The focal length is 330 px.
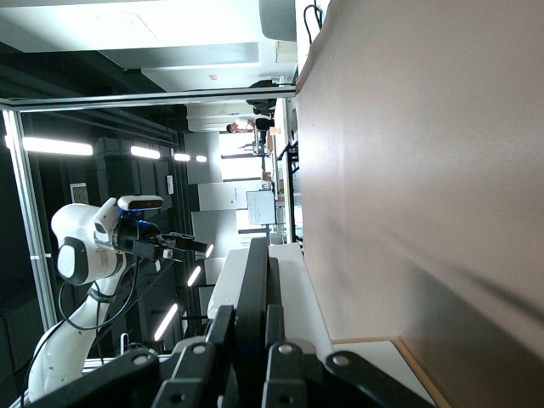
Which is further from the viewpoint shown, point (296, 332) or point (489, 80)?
point (489, 80)

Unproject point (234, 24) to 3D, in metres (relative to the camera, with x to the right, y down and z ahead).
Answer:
(-0.336, -1.511, 2.723)

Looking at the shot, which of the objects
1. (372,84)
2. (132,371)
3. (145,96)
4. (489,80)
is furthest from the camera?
(145,96)

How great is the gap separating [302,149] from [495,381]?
1167 mm

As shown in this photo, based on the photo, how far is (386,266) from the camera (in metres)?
0.467

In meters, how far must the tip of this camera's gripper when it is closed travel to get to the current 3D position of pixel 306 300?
0.054

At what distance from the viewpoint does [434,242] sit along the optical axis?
0.328 m

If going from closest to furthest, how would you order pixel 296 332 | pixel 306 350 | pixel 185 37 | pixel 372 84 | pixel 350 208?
pixel 306 350
pixel 296 332
pixel 372 84
pixel 350 208
pixel 185 37

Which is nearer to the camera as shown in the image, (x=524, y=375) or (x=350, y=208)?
(x=524, y=375)

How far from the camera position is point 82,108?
1.298m

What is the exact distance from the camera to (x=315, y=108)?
990 mm

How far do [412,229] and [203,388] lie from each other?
0.337 m

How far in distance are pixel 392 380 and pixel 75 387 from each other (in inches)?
3.78

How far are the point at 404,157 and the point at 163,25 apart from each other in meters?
2.885

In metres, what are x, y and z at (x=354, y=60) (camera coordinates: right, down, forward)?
(0.138, -0.249, 0.563)

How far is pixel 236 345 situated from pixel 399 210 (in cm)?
33.0

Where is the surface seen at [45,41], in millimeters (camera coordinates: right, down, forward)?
(-2033, -1458, 2893)

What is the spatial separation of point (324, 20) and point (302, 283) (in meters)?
0.779

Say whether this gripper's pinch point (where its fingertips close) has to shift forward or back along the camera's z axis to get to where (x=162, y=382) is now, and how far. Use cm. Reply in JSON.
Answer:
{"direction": "back", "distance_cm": 5.6}

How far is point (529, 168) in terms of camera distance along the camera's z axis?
0.205 meters

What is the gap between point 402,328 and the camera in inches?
16.48

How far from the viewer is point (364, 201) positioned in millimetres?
557

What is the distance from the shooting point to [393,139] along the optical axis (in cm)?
41.5

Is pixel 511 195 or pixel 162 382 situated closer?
pixel 162 382

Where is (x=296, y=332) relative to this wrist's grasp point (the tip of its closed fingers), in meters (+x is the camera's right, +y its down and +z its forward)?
(0.022, 0.009, 0.012)

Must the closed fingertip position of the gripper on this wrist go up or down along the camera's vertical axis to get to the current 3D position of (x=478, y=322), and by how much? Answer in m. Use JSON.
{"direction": "down", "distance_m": 0.036}

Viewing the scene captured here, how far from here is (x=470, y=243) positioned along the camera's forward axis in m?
0.270
